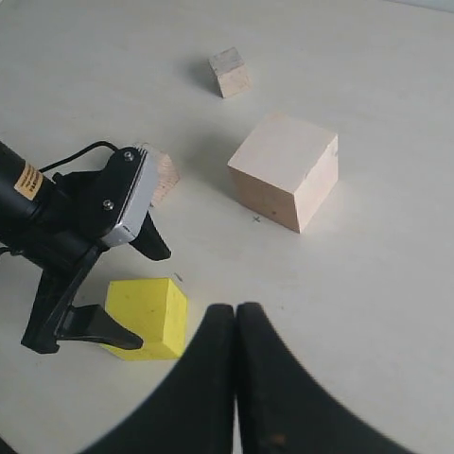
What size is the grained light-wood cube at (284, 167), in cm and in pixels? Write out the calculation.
True size ≈ 10.8 cm
Endpoints: (261, 214), (307, 122)
Apparent size = sqrt((307 - 261)^2 + (214 - 122)^2) = 103 px
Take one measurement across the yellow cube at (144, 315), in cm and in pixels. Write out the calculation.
True size ≈ 7.7 cm
Endpoints: (144, 279), (144, 359)
Apparent size = 359 - 279 = 80 px
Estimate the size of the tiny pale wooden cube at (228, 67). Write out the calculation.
True size ≈ 5.5 cm
Endpoints: (223, 52), (238, 92)
Apparent size = sqrt((238 - 223)^2 + (92 - 52)^2) = 43 px
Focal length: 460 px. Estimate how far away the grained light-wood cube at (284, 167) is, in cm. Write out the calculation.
Depth = focal length * true size / apparent size = 460 * 10.8 / 103 = 48.2 cm
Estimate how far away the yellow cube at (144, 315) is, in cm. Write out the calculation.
Depth = focal length * true size / apparent size = 460 * 7.7 / 80 = 44.3 cm
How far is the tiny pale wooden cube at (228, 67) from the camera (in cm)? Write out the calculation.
Depth = focal length * true size / apparent size = 460 * 5.5 / 43 = 58.8 cm
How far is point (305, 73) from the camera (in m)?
0.620
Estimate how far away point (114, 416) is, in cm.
43.7
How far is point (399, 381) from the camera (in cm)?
40.4
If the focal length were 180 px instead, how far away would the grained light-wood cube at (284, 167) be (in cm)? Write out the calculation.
Depth = focal length * true size / apparent size = 180 * 10.8 / 103 = 18.9 cm
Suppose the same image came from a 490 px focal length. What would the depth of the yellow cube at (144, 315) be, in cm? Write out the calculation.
Depth = focal length * true size / apparent size = 490 * 7.7 / 80 = 47.2 cm
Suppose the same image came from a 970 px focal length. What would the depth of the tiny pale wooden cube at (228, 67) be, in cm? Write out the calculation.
Depth = focal length * true size / apparent size = 970 * 5.5 / 43 = 124.1 cm
